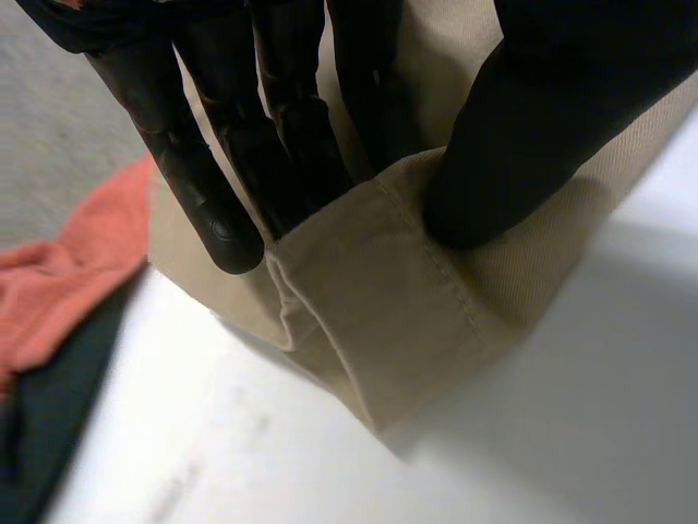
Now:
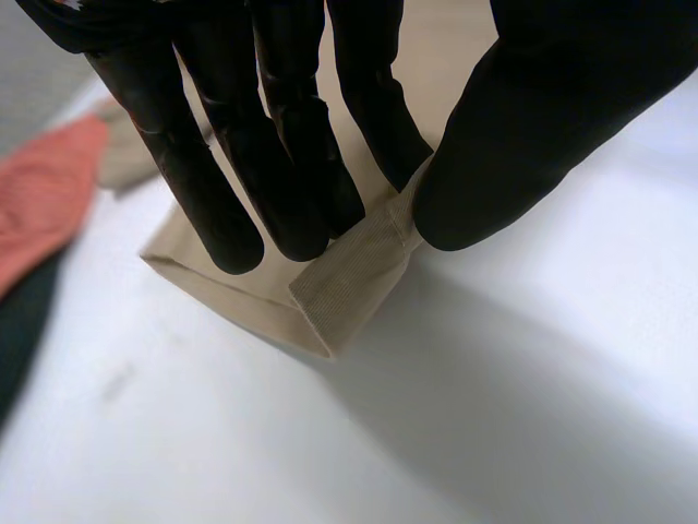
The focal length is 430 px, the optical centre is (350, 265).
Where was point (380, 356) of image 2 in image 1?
[577, 418]
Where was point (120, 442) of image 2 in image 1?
out of view
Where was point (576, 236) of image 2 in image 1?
out of view
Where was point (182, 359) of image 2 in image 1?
[245, 430]
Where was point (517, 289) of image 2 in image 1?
out of view
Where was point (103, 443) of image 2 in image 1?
out of view
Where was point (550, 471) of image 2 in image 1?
out of view
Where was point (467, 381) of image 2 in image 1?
out of view
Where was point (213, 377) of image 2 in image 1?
[291, 458]
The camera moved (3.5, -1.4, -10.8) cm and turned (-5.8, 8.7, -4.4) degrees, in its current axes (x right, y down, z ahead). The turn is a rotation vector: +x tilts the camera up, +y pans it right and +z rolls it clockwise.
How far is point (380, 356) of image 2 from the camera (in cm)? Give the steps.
Match in image 1: (577, 418)
Lens distortion: small
With the camera's turn undone = (577, 418) rotated by (5.8, -8.7, 4.4) degrees = (484, 376)
Disparity in x = 484 - 380 = 104 px
Pixels from centre = 484 - 350 = 134 px
Depth = (focal length * move right - pixels from centre * move ahead) / disparity = (430 * 3.5 - 134 * (-10.8)) / 104 = (1505 - (-1447.2)) / 104 = 2952.2 / 104 = 28.4 cm
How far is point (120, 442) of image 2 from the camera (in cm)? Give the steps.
Match in image 1: out of view, so can't triangulate
Depth by eye ≈ 29.8 cm
